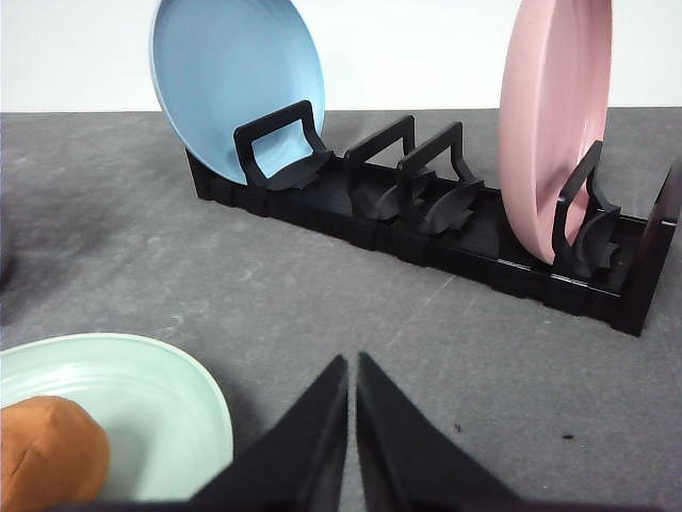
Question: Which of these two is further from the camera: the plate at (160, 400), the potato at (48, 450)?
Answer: the plate

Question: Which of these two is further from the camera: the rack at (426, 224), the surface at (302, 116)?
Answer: the surface at (302, 116)

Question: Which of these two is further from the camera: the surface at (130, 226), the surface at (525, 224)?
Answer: the surface at (130, 226)

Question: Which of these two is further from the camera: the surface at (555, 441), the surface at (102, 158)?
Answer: the surface at (102, 158)

